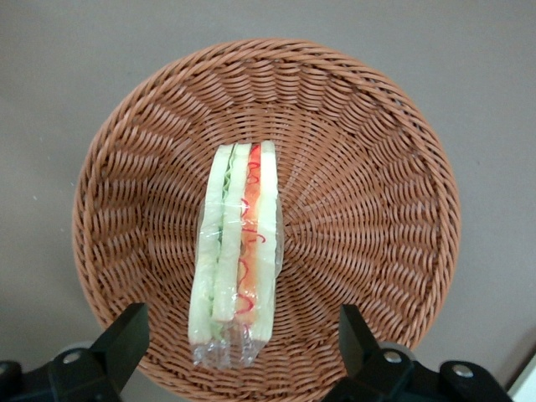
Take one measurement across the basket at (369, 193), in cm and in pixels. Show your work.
True size ≈ 28.7 cm
Opposite edges: (74, 218), (459, 222)
Size in pixels = √((459 − 74)² + (222 − 218)²) = 385 px
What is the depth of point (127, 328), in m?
0.127
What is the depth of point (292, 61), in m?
0.231
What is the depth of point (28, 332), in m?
0.308
